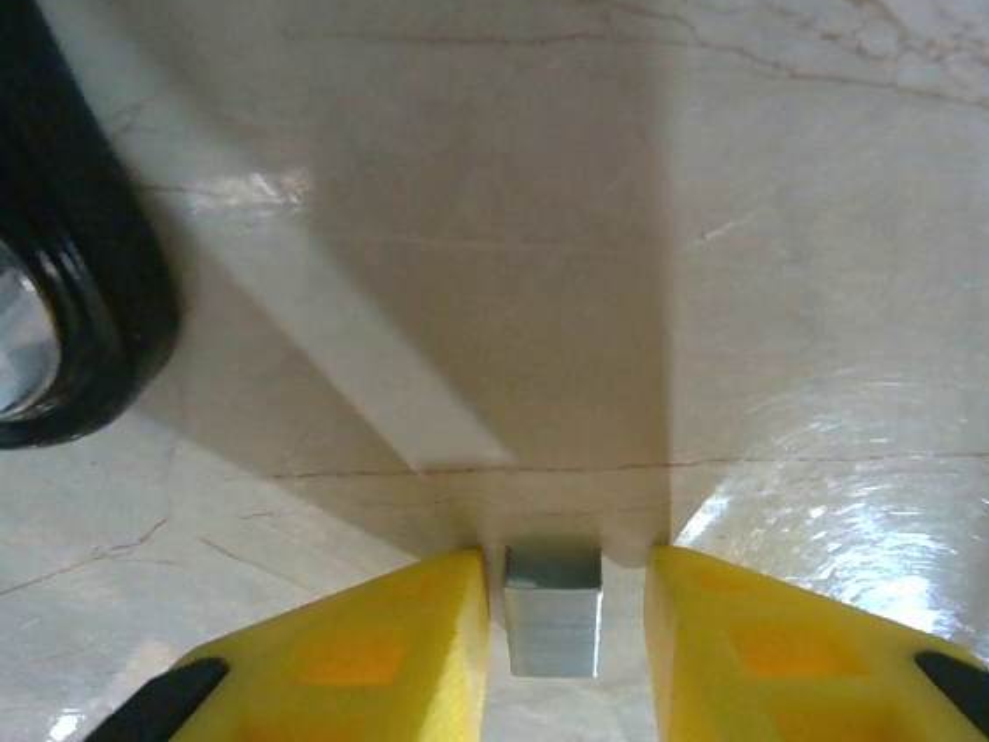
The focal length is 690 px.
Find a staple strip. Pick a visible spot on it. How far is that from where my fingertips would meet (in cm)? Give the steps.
Where the fingertips would meet: pixel (564, 583), depth ~ 9.3 cm
Staple strip: pixel (553, 606), depth ~ 8.8 cm
Ahead = object depth - fingertip depth = 8.8 - 9.3 = -0.5 cm
Right of the fingertips ~ -0.1 cm
Down from the fingertips ~ 0.1 cm
Total distance = sqrt(ahead**2 + right**2 + down**2) = sqrt((-0.5)**2 + (-0.1)**2 + 0.1**2) = 0.5 cm
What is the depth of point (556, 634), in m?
0.093
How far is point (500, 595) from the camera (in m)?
0.095
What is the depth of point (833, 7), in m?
0.047
